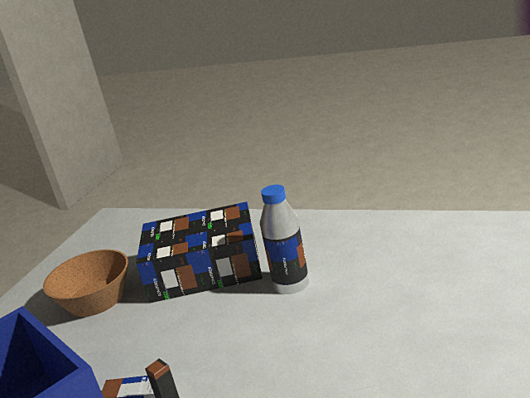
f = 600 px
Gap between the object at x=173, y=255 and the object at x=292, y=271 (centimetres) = 2
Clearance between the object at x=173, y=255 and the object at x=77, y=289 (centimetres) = 2
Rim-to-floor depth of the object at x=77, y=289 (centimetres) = 4
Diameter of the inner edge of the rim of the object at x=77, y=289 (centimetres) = 12
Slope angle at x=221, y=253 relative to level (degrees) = 90
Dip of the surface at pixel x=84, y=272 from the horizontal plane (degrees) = 65
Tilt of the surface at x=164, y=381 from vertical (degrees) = 0
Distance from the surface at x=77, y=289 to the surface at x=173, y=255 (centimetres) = 19
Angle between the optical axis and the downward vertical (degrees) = 64
